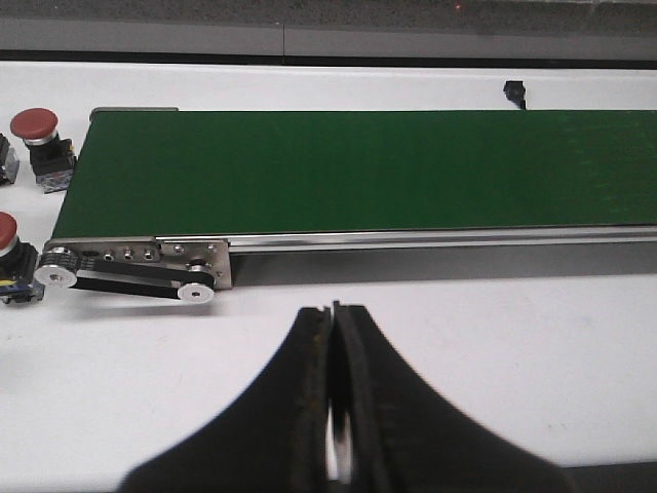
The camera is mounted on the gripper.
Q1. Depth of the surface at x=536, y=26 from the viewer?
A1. ~631 millimetres

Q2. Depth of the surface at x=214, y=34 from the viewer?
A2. ~619 millimetres

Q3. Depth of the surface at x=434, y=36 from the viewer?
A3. ~637 millimetres

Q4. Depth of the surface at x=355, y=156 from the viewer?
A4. ~445 millimetres

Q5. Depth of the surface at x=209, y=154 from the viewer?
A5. ~438 millimetres

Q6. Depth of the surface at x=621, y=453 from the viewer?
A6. ~364 millimetres

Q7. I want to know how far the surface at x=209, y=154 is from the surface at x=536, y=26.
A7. ~450 millimetres

